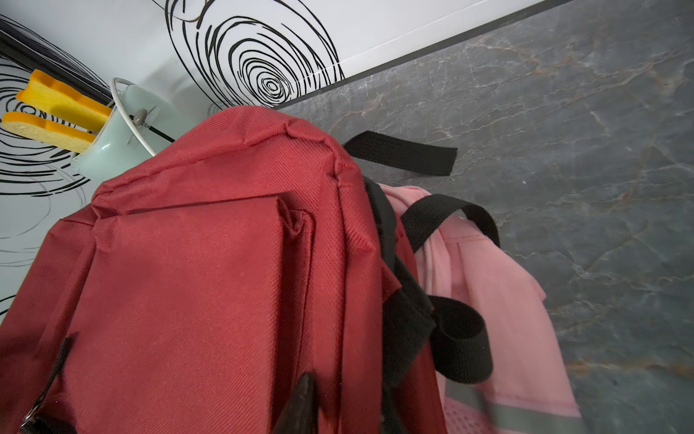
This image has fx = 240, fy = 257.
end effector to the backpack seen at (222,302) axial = 0.023 metres
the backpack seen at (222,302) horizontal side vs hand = left
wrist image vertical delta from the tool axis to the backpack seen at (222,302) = up: 0.004 metres
